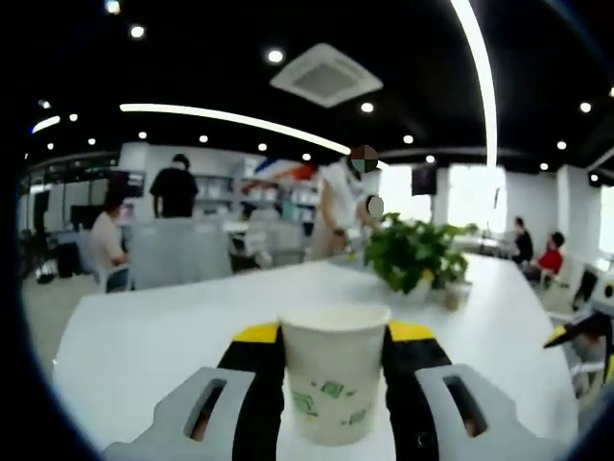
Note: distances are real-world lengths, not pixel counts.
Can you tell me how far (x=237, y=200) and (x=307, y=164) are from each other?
261.5cm

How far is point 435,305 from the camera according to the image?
614mm

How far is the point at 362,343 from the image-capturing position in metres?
0.08

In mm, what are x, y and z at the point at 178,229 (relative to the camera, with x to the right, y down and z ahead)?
(-614, -31, 680)

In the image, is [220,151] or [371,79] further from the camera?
[220,151]

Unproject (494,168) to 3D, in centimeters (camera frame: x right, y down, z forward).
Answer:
(426.2, -173.5, 372.1)

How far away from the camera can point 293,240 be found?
107.57 inches

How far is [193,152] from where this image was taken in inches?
145.62

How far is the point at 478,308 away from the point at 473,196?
5.01m

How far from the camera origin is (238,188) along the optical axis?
4.64 m

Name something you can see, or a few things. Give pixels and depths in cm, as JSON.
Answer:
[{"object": "white table", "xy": [173, 327], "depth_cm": 37.7}, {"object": "potted green plant", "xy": [414, 254], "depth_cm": 52.1}, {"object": "white paper cup", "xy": [334, 370], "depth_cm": 7.9}]

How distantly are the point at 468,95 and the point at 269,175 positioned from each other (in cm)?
500.4

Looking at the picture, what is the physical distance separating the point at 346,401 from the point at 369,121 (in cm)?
438.6

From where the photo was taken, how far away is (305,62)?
1441 millimetres

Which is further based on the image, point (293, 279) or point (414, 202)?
point (414, 202)

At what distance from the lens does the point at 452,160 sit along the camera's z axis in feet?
14.78

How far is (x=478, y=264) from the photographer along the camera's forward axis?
117.4 centimetres

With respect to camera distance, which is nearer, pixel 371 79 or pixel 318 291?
pixel 318 291
